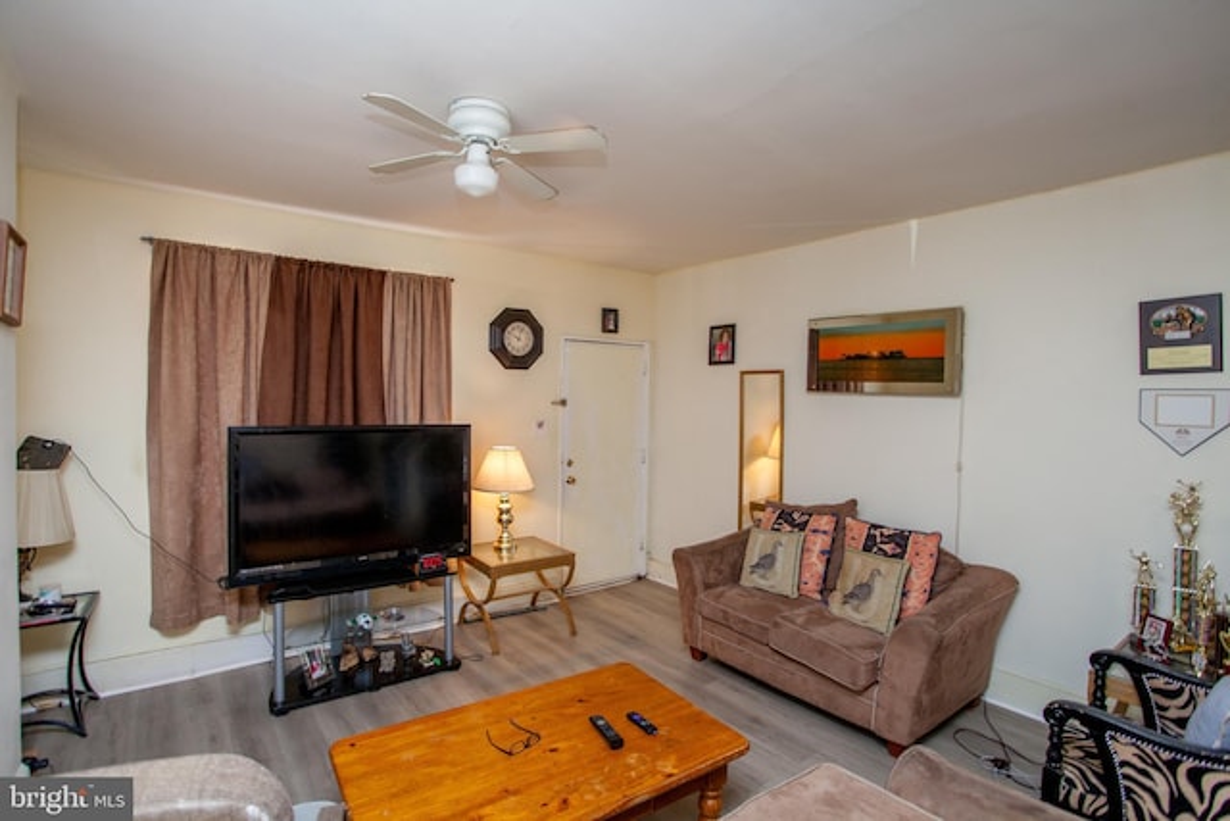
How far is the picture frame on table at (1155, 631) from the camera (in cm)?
241.6
